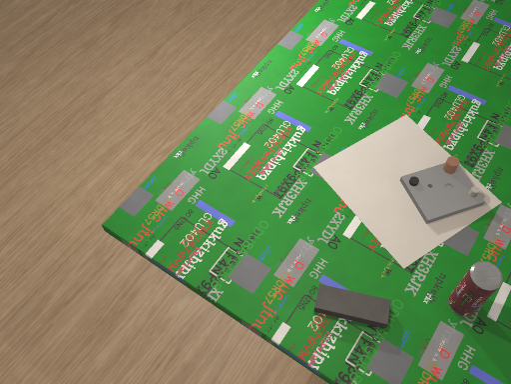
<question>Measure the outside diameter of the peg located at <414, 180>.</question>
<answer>About 0.020 m.</answer>
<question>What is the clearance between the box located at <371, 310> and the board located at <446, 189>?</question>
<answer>About 0.201 m.</answer>
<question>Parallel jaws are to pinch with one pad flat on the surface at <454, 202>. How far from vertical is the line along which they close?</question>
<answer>About 0°.</answer>
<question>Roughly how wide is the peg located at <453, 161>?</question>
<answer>About 0.026 m.</answer>
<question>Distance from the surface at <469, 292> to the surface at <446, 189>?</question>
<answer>About 0.279 m.</answer>
